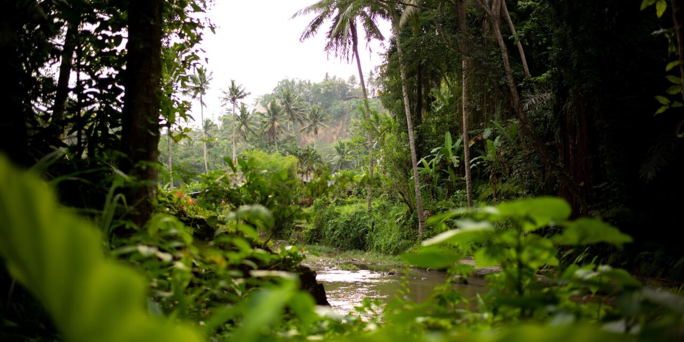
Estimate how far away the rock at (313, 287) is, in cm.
333.8
